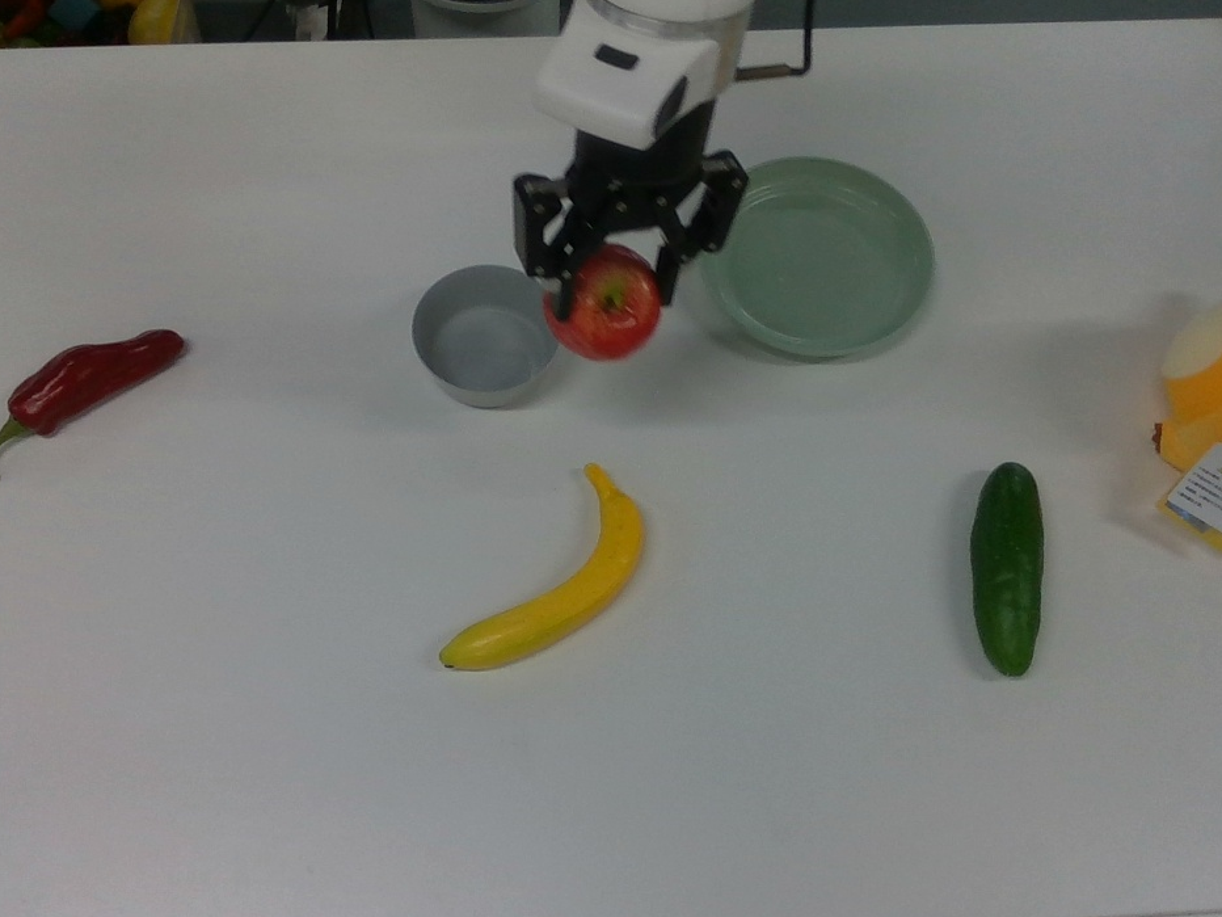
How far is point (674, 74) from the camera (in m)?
0.564
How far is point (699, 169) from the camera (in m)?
0.689
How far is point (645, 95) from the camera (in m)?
0.557
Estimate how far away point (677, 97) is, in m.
0.577
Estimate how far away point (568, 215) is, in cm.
70.6
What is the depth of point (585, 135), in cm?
64.4
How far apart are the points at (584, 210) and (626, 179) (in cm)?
4.4
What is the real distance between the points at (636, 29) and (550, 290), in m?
0.191
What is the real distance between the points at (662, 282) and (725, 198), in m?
0.075
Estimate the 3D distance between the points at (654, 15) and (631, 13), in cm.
1.2
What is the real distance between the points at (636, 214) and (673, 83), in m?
0.136
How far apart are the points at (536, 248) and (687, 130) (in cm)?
11.5
